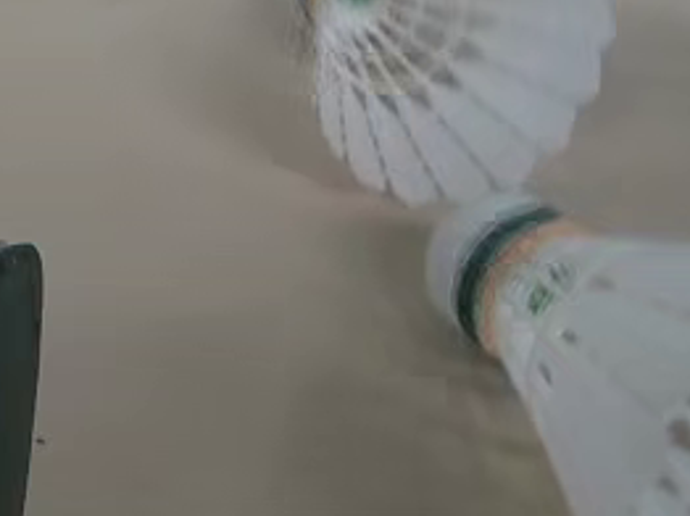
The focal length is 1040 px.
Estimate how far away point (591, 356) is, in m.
0.155
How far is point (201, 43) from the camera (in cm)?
27.1
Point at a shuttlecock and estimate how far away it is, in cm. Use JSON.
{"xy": [456, 19], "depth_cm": 23.0}
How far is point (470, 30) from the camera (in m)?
0.229
